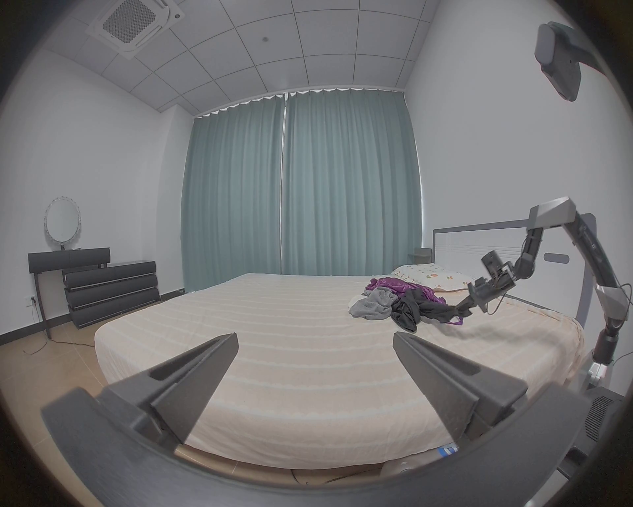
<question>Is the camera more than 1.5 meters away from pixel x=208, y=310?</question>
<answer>No.</answer>
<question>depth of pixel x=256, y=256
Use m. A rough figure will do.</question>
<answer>2.1 meters.</answer>
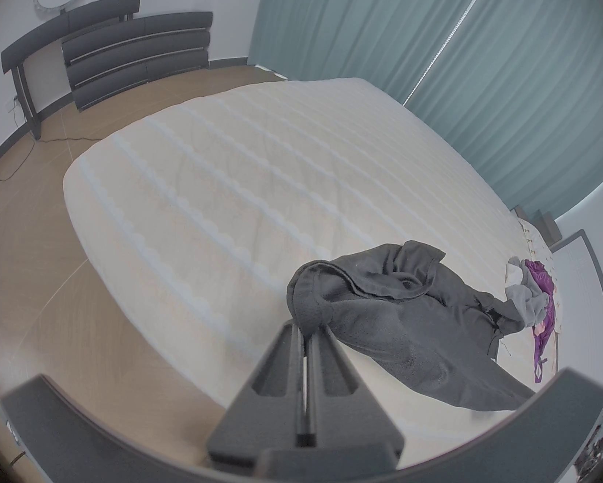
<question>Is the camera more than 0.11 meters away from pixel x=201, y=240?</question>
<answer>Yes.</answer>
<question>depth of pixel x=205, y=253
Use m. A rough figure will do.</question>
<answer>0.2 meters.</answer>
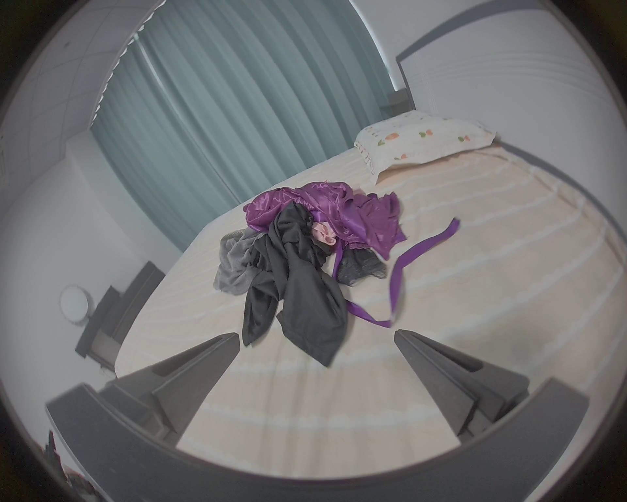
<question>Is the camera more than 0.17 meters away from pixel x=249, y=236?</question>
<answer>Yes.</answer>
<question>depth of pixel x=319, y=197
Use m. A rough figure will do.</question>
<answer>0.3 meters.</answer>
